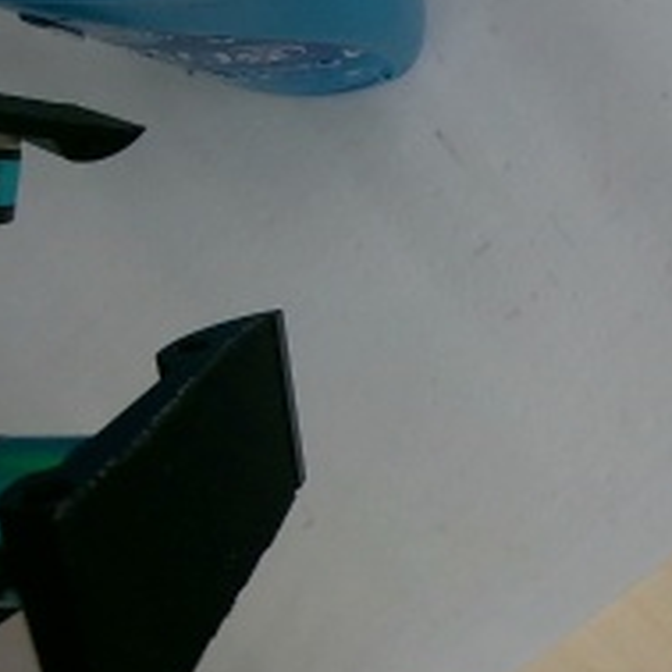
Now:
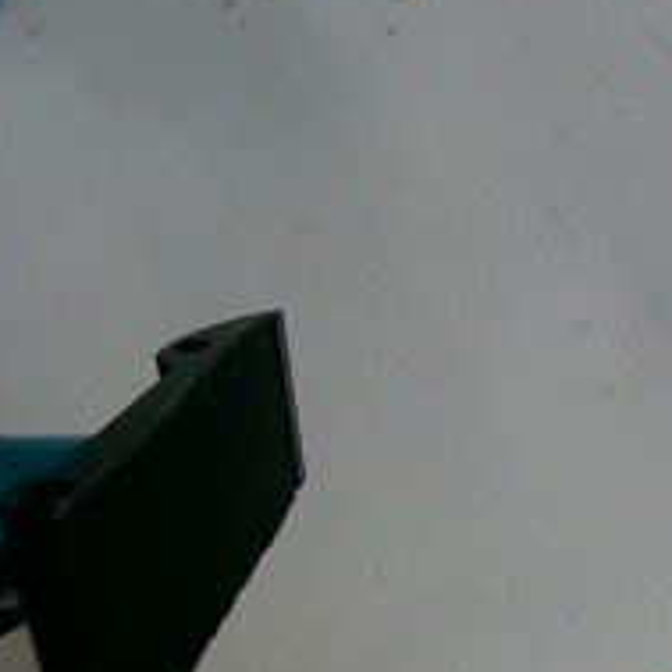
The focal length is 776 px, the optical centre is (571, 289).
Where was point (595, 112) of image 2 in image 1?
[470, 32]
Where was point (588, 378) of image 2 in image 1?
[494, 301]
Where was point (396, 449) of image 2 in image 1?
[313, 389]
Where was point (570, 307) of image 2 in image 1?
[468, 231]
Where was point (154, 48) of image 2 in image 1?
hidden
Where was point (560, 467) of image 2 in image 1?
[476, 394]
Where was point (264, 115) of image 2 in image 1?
[148, 68]
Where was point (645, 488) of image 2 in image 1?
[564, 409]
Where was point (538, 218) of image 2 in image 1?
[426, 144]
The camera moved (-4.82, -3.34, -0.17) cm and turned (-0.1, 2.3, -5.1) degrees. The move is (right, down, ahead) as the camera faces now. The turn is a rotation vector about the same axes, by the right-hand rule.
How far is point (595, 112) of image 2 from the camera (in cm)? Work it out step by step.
Match in image 1: (470, 32)
Lens distortion: small
With the camera's turn undone = (470, 32) rotated by (0.1, -2.3, 5.1) degrees = (462, 20)
Shift in x = 462 - 595 = -133 px
Pixels from centre = 462 - 571 = -109 px
Depth = (focal length * move right - pixels from centre * move ahead) / shift = (776 * (-4.82) - (-109) * (-0.17)) / (-133) = (-3740.32 - 18.53) / (-133) = -3758.85 / (-133) = 28.3 cm
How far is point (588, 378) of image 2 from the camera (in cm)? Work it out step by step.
Match in image 1: (494, 301)
Lens distortion: small
With the camera's turn undone = (494, 301) rotated by (0.1, -2.3, 5.1) degrees = (462, 291)
Shift in x = 462 - 588 = -126 px
Pixels from centre = 462 - 571 = -109 px
Depth = (focal length * move right - pixels from centre * move ahead) / shift = (776 * (-4.82) - (-109) * (-0.17)) / (-126) = (-3740.32 - 18.53) / (-126) = -3758.85 / (-126) = 29.8 cm
